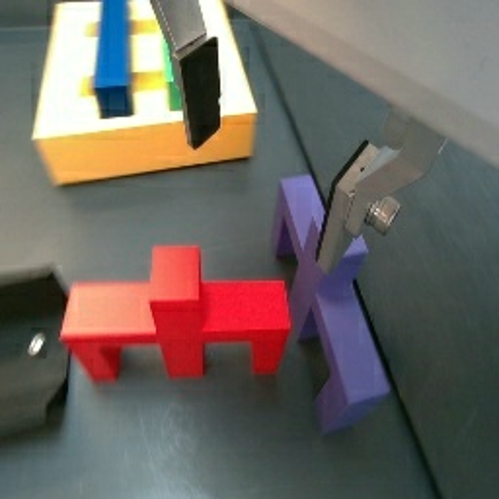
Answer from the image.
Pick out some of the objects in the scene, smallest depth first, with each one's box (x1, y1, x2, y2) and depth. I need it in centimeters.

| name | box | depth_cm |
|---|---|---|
| red plastic block | [60, 246, 290, 382] | 19.1 |
| purple plastic block | [273, 175, 390, 433] | 22.6 |
| black plastic part | [0, 267, 68, 437] | 25.7 |
| blue block | [94, 0, 133, 119] | 30.6 |
| yellow wooden box | [33, 0, 257, 185] | 31.8 |
| green block | [164, 41, 181, 111] | 32.8 |

